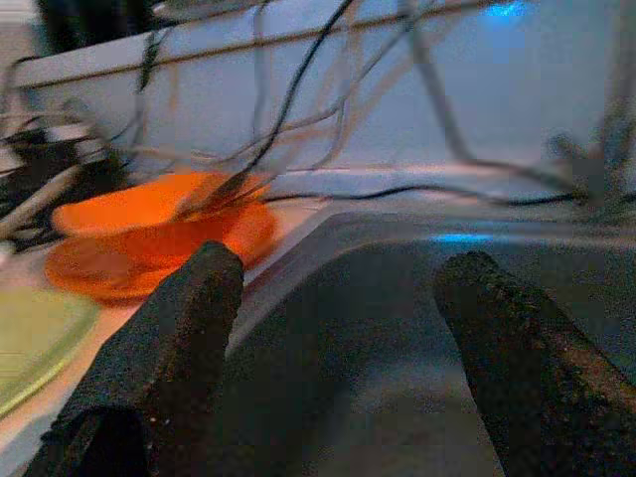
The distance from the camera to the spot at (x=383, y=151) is 47 cm.
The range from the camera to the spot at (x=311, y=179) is 52 cm.
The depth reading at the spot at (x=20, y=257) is 46 cm.
